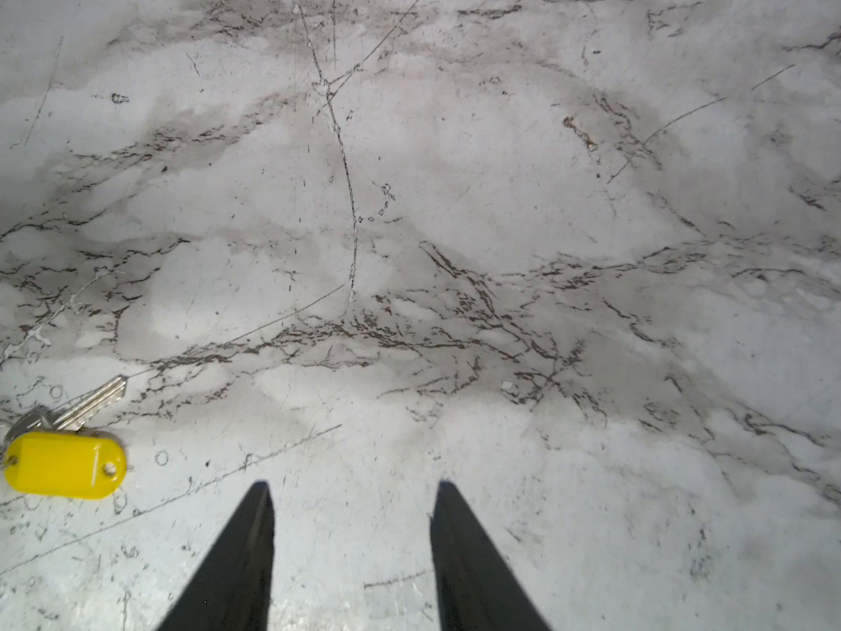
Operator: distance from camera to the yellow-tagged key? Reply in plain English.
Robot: 17.8 centimeters or so.
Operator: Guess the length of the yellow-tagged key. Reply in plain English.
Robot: Somewhere around 4.9 centimeters.
